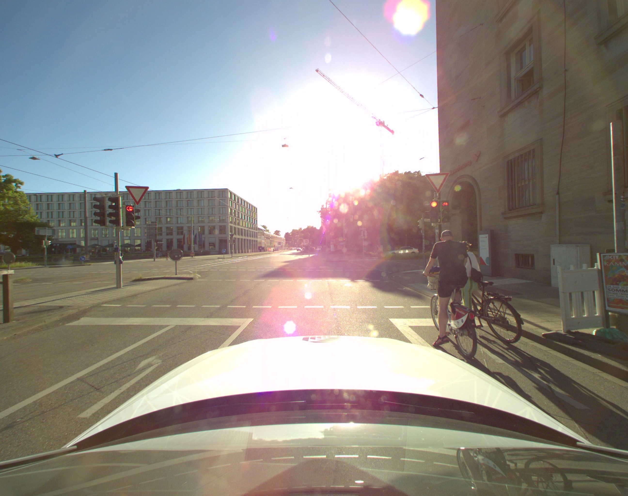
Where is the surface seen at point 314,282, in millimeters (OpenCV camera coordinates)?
(-165, 1601, 10575)

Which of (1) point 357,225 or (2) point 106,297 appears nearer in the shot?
(2) point 106,297

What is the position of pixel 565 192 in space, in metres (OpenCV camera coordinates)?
(7.49, -1.62, 7.13)

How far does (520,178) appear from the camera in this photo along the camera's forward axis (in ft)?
28.1

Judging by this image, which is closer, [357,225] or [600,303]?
[600,303]

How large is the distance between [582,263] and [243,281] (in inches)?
425

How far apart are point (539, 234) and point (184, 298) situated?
470 inches

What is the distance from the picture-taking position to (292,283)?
1053 centimetres

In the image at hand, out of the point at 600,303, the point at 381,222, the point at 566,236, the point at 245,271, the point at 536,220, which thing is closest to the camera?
the point at 600,303

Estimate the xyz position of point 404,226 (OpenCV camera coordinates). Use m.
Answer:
(15.51, -3.62, 42.42)

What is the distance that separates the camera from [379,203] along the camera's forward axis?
4494 cm

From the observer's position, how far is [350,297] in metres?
7.53

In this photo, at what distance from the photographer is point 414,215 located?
47.7 m

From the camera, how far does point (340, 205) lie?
153ft

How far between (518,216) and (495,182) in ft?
6.18

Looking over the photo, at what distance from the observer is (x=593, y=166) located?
6.37 meters

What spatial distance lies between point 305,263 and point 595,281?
20058 millimetres

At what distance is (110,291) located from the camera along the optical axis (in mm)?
8334

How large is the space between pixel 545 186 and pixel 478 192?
3213 mm

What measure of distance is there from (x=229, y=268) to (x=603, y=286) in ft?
60.0

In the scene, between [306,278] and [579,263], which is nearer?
[579,263]

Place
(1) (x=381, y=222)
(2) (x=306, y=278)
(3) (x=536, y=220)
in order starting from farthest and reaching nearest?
1. (1) (x=381, y=222)
2. (2) (x=306, y=278)
3. (3) (x=536, y=220)

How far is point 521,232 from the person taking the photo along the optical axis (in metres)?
8.73
